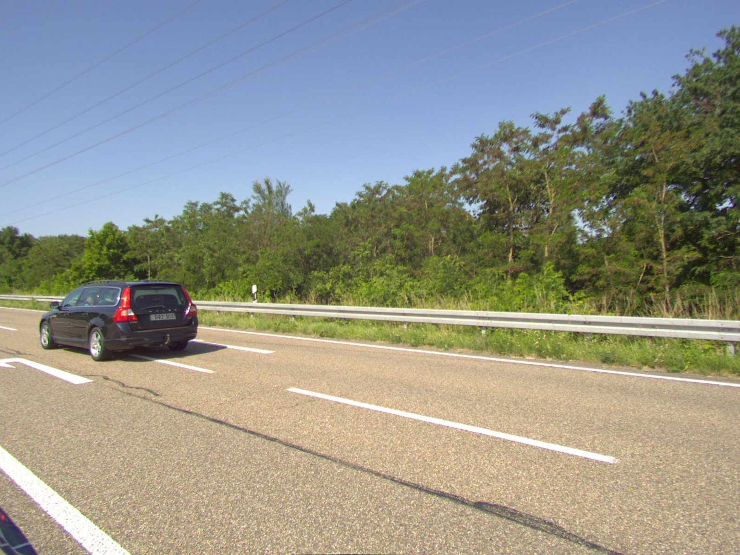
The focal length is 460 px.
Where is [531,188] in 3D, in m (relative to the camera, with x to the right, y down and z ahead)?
(7.76, -4.19, 22.54)

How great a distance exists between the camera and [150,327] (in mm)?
7267

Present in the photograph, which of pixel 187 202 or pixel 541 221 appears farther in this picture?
pixel 187 202

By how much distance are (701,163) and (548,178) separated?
6101 mm

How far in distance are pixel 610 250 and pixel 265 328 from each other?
14.9m

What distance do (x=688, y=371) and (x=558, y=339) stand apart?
1.88 meters

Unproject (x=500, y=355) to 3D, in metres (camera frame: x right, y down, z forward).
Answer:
(2.43, 1.43, 8.74)

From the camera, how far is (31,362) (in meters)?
8.41

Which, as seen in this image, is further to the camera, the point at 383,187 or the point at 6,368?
the point at 383,187

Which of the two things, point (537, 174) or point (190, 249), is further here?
point (190, 249)

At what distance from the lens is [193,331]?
7.72 metres

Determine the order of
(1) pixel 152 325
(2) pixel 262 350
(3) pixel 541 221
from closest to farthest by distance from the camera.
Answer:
(1) pixel 152 325, (2) pixel 262 350, (3) pixel 541 221

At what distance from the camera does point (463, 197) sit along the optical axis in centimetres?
2034

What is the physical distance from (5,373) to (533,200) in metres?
22.5

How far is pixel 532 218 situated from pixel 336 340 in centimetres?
1558

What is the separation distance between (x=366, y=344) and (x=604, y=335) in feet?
15.8

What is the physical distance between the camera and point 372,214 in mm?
21916

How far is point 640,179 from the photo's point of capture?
1882 cm

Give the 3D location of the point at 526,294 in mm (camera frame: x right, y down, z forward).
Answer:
(4866, 507, 14622)

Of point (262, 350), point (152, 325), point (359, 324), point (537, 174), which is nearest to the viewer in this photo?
point (152, 325)

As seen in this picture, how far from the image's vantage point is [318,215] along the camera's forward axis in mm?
28112

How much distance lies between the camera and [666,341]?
7722 millimetres

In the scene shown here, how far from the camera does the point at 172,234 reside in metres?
36.9
